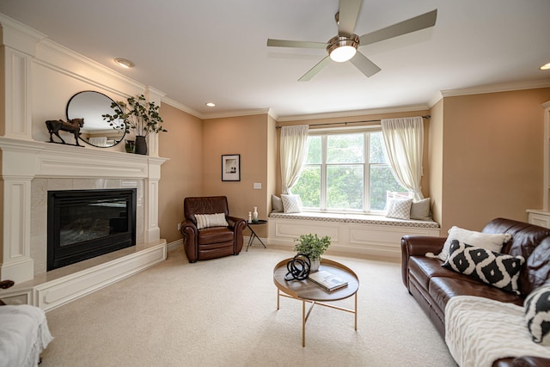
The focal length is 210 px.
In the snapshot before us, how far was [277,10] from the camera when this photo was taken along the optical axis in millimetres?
1760

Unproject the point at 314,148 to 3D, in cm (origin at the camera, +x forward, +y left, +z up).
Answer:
(473, -89, 78)

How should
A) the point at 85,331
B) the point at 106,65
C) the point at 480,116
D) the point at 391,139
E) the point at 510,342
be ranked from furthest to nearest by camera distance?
the point at 391,139 > the point at 480,116 > the point at 106,65 > the point at 85,331 > the point at 510,342

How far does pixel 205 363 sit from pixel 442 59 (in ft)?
12.3

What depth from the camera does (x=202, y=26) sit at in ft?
6.38

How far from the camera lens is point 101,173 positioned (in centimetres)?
272

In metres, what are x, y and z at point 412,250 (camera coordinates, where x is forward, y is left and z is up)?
(2.39, -1.54, -0.75)

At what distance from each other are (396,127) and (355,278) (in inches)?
129

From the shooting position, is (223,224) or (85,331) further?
(223,224)

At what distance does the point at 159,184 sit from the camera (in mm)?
3629

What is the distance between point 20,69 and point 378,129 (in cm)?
505

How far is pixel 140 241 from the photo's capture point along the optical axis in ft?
10.8

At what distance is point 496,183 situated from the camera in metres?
3.16

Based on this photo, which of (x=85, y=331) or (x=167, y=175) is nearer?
(x=85, y=331)

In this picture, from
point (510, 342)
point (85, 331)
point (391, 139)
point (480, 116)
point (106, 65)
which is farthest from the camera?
point (391, 139)

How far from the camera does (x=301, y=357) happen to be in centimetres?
156

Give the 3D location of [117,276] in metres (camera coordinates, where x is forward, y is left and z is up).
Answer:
(2.64, 1.96, -1.15)

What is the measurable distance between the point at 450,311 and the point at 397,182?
3070 mm

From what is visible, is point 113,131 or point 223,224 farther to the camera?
point 223,224

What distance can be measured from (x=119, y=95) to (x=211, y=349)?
10.9 feet

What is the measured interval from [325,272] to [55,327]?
2.40m

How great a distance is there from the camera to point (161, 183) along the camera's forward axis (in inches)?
144

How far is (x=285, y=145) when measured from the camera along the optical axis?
4680mm
